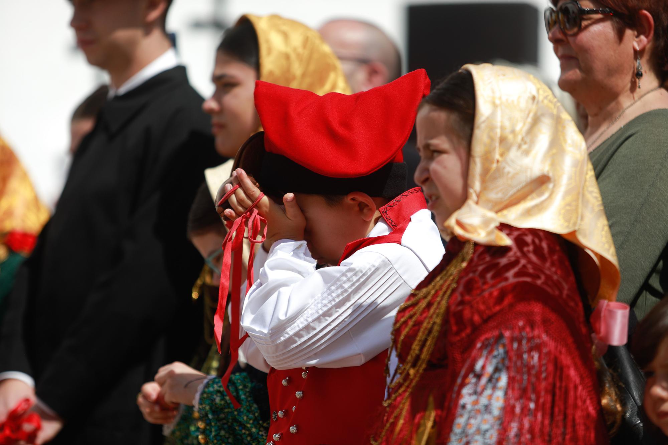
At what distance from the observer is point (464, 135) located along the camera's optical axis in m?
3.31

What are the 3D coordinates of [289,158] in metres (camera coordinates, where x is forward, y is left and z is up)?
(3.95, 0.11, 0.16)

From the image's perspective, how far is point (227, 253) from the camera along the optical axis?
408cm

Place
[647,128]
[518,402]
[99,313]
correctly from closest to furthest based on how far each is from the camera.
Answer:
1. [518,402]
2. [647,128]
3. [99,313]

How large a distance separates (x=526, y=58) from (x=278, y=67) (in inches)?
227

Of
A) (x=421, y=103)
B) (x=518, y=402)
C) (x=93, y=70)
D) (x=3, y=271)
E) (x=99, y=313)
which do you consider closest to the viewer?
(x=518, y=402)

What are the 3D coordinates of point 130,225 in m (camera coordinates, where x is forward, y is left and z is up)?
(6.23, 0.78, -0.01)

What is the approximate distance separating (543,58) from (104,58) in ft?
15.8

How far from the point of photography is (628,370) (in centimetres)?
343

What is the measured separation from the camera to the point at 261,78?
5.76m

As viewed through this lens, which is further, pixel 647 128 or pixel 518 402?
pixel 647 128

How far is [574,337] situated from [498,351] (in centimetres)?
20

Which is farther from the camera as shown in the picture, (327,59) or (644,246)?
(327,59)

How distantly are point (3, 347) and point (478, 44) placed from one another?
5678mm

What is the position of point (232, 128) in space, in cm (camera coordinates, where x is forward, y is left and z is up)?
(579, 36, 34)

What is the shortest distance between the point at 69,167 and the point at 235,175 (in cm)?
342

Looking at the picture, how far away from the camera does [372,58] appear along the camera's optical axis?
885 cm

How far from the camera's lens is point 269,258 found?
12.8ft

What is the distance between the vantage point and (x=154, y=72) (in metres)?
7.07

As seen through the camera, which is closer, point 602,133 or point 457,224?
point 457,224

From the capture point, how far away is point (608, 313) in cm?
320

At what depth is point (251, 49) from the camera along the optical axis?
19.4 feet

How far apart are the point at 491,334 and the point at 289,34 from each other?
318 cm
